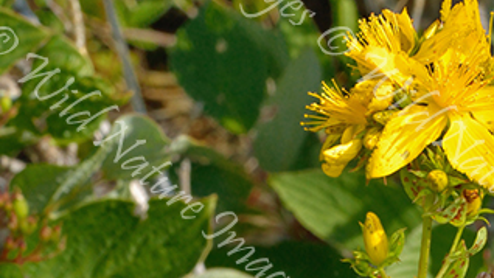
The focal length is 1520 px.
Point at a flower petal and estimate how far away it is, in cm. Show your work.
Pixel: (404, 139)
Endpoints: (367, 173), (441, 112)
Size in pixels = sqrt((441 - 367)**2 + (173 - 112)**2) = 96 px
True size ~ 1.8 cm
Distance from the camera = focal length * true size / size in pixels = 1520 * 1.8 / 96 = 28.5 cm
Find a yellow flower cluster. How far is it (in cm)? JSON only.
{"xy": [435, 95], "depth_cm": 28.9}
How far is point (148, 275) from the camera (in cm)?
43.1
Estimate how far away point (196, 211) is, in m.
0.433
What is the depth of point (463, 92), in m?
0.288
